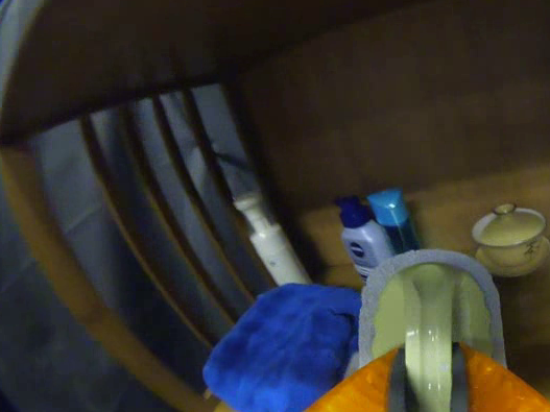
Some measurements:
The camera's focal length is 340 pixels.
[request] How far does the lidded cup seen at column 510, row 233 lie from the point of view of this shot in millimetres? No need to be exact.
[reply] In camera coordinates, the lidded cup seen at column 510, row 233 has a depth of 295 millimetres.
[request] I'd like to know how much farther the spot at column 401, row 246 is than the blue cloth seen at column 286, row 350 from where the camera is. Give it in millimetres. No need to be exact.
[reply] Measured from the camera, the spot at column 401, row 246 sits behind the blue cloth seen at column 286, row 350 by 67 millimetres.
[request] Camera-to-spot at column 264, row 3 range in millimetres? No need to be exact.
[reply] The spot at column 264, row 3 has a depth from the camera of 257 millimetres.
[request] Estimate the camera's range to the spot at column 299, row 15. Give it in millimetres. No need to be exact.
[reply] The camera sees the spot at column 299, row 15 at a depth of 312 millimetres.
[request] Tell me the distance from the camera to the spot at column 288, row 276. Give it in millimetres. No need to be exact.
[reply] The distance from the camera to the spot at column 288, row 276 is 470 millimetres.
